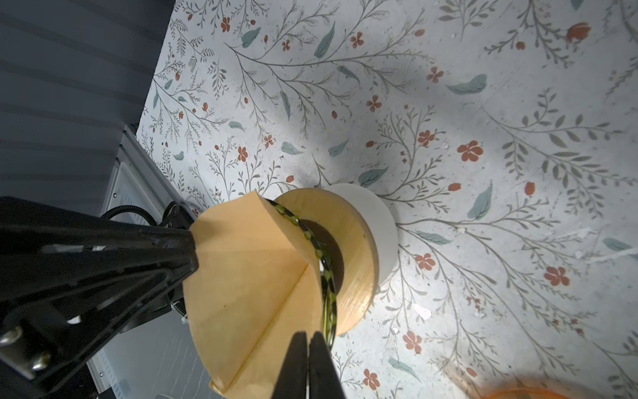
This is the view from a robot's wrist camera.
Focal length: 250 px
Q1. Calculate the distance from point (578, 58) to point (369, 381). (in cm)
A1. 30.8

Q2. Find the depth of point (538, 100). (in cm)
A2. 19.4

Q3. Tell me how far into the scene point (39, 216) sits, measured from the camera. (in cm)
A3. 10.3

